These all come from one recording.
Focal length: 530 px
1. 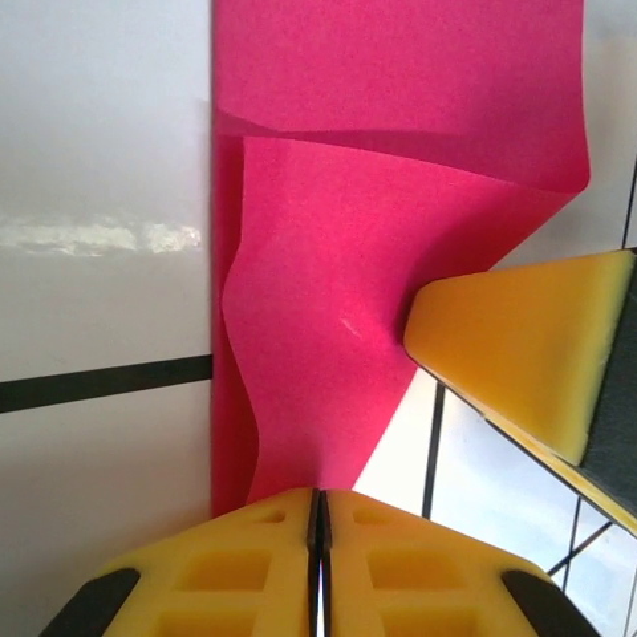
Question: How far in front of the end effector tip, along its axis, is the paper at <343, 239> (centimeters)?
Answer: 2.0 centimetres

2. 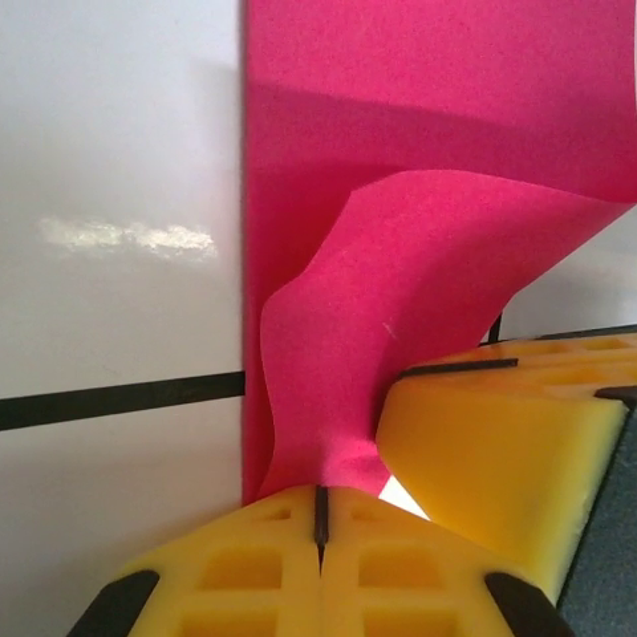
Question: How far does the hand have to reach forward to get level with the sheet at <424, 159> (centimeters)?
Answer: 2.9 centimetres

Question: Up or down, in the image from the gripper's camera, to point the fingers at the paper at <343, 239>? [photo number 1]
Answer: up

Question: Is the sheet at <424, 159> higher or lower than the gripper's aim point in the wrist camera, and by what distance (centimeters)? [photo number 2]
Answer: up by 5.6 centimetres

